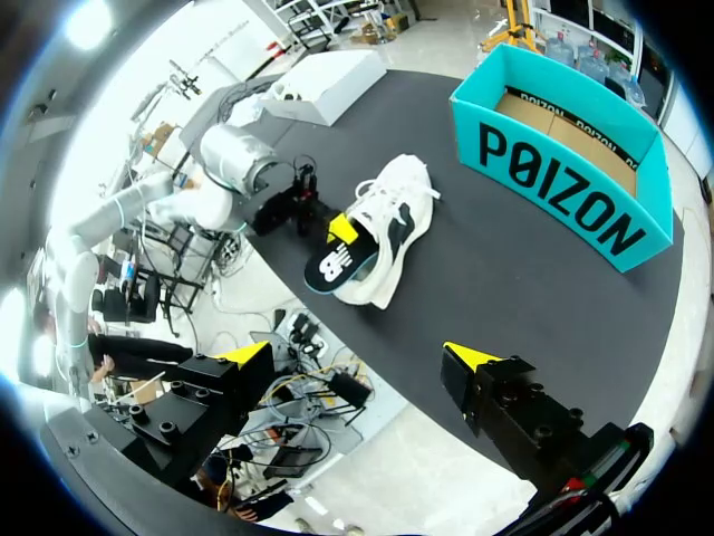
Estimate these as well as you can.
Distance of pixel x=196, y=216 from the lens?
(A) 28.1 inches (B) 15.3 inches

B

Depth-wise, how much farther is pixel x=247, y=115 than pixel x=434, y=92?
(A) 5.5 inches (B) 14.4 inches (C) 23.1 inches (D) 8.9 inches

B

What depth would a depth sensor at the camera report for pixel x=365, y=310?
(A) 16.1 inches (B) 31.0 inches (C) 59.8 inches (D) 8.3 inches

A

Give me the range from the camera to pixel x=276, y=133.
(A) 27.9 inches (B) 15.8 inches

A

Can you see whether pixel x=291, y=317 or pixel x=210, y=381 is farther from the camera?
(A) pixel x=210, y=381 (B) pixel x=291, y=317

B

